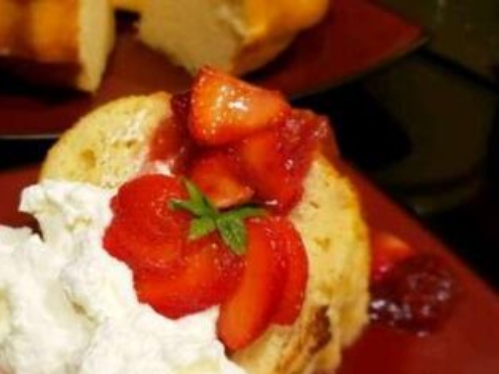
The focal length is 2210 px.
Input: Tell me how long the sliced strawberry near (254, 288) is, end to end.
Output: The object referred to as the sliced strawberry near (254, 288) is roughly 3.6cm long.
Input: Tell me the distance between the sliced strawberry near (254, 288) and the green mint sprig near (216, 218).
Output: The direct distance between the sliced strawberry near (254, 288) and the green mint sprig near (216, 218) works out to 2.2cm.
